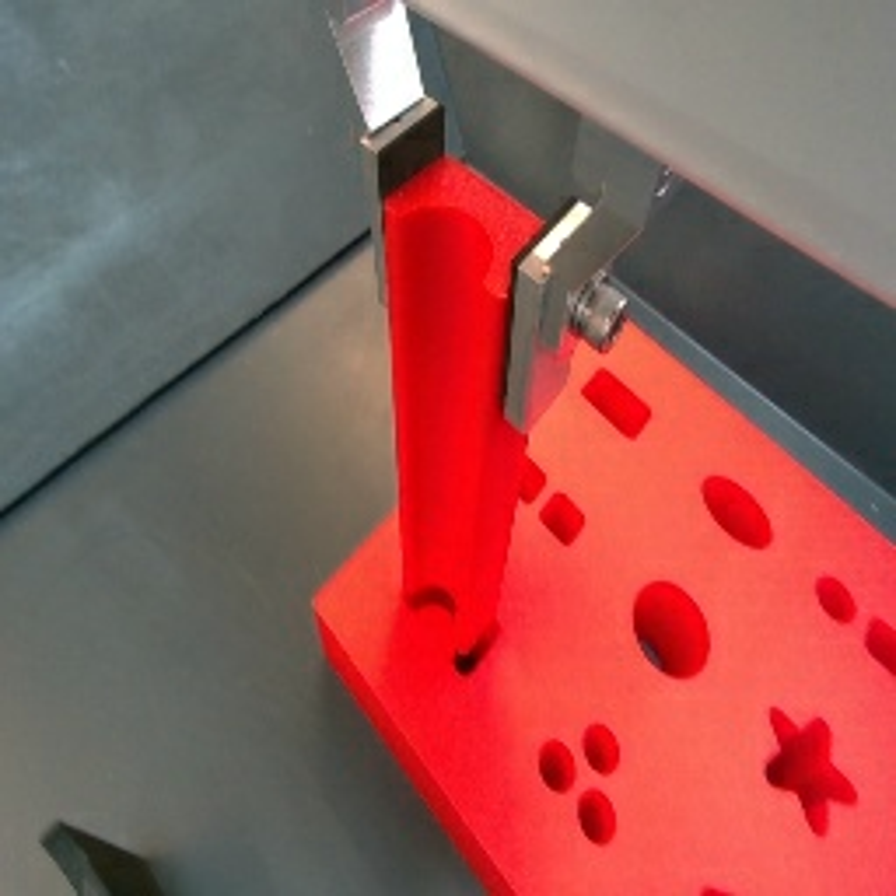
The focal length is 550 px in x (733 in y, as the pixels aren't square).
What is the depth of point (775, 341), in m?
0.365
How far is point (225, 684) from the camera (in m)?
0.271
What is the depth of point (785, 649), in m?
0.247
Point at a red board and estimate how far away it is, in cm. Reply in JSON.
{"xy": [687, 687], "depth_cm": 23.6}
